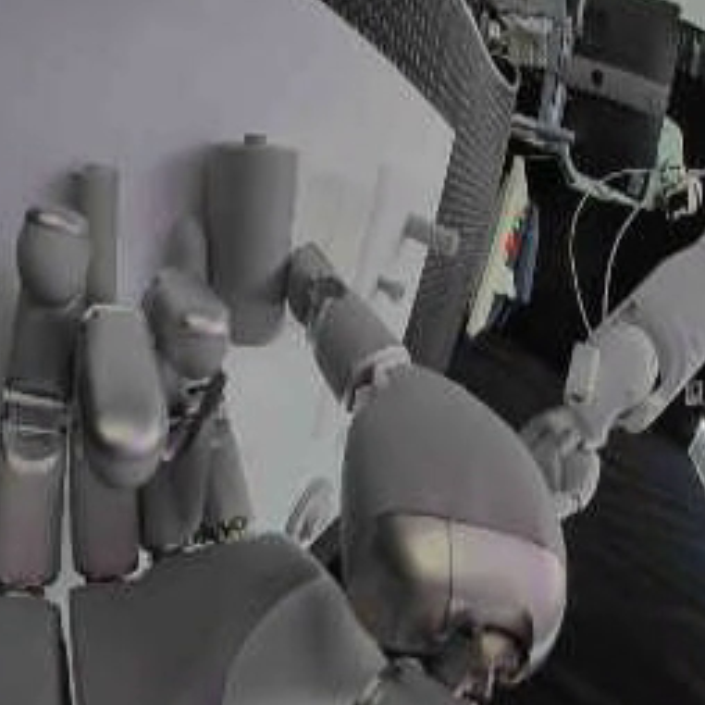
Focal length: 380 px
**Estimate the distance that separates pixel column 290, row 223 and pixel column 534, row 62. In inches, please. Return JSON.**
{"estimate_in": 83.8}

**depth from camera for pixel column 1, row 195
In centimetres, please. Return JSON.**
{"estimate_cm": 6.4}

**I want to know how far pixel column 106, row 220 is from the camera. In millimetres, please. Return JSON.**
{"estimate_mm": 81}

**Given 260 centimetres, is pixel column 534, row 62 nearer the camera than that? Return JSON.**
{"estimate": true}

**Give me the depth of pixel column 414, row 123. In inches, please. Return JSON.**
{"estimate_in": 10.5}

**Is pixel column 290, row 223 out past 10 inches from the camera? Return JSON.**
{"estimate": false}

